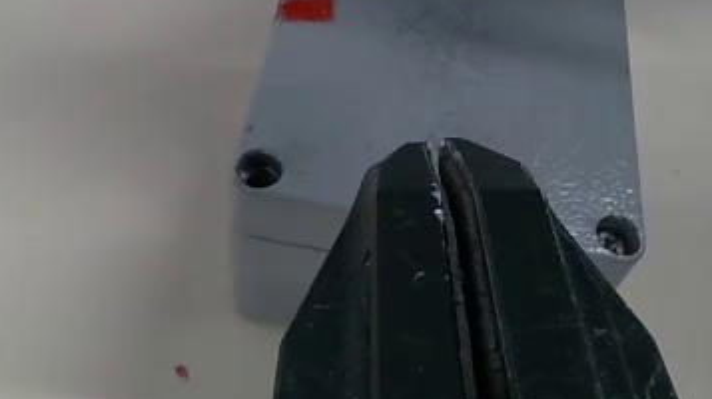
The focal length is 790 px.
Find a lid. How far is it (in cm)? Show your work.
Pixel: (451, 54)
Edge pixels: (261, 70), (630, 109)
Size in the image = √((630 − 261)² + (109 − 70)²) = 371 px
Real size ≈ 6.8 cm
Depth = focal length × real size ÷ size in the image = 790 × 6.8 ÷ 371 = 14.5 cm
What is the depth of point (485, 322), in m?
0.063
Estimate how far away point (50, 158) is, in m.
0.172
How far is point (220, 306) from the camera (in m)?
0.157
